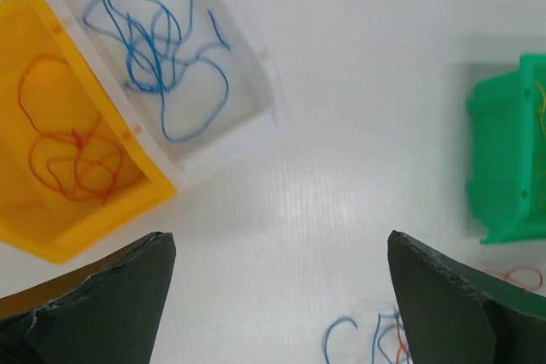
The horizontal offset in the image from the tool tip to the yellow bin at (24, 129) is 9 inches left.
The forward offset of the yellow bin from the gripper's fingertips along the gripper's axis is 7 inches.
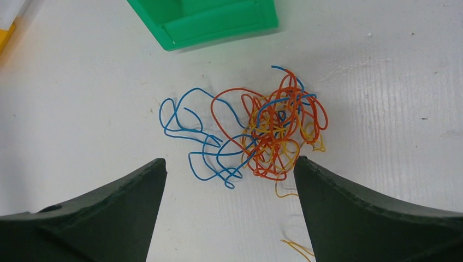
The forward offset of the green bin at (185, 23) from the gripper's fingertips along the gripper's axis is 5 inches.
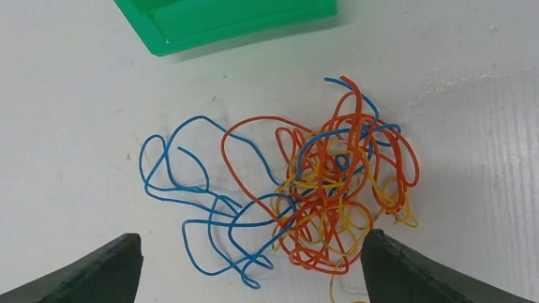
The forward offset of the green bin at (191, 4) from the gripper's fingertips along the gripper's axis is 6 inches.
